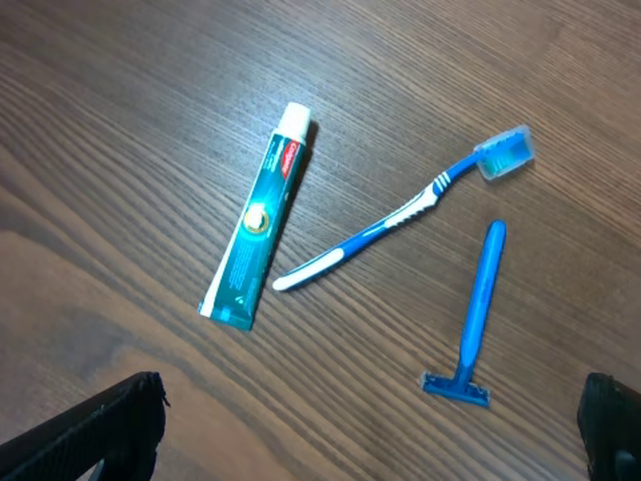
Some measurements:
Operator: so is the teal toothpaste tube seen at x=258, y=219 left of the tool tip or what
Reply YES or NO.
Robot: YES.
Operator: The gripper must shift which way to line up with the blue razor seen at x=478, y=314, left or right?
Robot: Right.
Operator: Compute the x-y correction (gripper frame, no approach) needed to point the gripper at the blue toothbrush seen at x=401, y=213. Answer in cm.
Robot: Right: 1.7 centimetres, down: 3.1 centimetres.
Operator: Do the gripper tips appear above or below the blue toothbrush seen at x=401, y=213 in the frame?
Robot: Below.
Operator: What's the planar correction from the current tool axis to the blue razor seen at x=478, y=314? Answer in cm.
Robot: Right: 6.3 centimetres, down: 8.2 centimetres.
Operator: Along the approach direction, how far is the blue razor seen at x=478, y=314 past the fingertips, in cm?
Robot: Roughly 14.5 centimetres.
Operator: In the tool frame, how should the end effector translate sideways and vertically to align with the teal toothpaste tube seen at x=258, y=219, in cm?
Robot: Left: 7.1 centimetres, down: 3.3 centimetres.
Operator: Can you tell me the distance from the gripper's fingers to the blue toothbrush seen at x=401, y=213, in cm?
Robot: Roughly 18.5 centimetres.
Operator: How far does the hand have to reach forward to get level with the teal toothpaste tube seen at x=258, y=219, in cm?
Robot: Roughly 17.5 centimetres.
